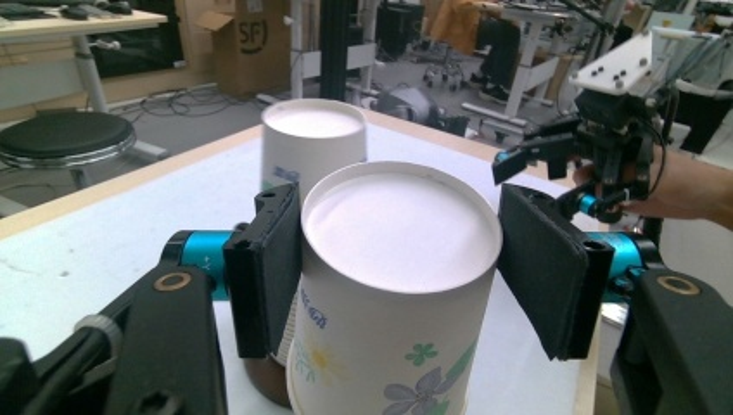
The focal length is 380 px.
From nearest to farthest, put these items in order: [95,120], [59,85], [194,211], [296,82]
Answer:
[194,211] < [95,120] < [59,85] < [296,82]

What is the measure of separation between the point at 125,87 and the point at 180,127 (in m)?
0.58

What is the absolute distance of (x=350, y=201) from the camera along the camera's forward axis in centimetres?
10.2

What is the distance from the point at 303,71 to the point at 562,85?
2.18 metres

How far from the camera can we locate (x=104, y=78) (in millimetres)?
2210

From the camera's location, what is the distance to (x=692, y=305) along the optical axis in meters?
0.06

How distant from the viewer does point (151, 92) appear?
2442 millimetres

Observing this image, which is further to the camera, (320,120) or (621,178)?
(621,178)

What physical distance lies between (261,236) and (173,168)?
49.5 cm

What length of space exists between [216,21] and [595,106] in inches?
99.50

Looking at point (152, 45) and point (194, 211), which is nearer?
point (194, 211)

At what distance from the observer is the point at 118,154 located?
104.3 centimetres

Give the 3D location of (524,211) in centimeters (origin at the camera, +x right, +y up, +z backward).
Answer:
(3.8, -0.1, -9.0)

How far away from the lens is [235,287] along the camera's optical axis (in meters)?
0.07

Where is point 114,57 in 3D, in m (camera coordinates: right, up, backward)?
(-1.498, 0.890, -2.214)

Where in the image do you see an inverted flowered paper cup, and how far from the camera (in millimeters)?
(393,293), 77 millimeters

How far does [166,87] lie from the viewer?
8.244 feet

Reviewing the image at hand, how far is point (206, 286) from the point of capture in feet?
0.22
